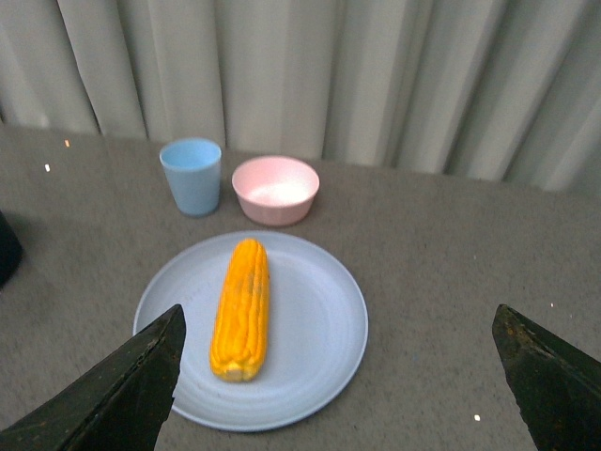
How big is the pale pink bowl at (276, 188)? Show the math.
Actual size ≈ 11.2 cm
Edges: (236, 191), (316, 191)
Size in the image = 316 - 236 = 80 px
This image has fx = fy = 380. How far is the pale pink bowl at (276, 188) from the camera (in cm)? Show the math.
Depth = focal length × actual size / size in the image = 380 × 11.2 / 80 = 53.2 cm
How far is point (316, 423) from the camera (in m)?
0.317
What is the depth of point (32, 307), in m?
0.388
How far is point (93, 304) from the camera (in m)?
0.395
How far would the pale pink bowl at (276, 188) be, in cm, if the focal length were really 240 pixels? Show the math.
Depth = focal length × actual size / size in the image = 240 × 11.2 / 80 = 33.6 cm
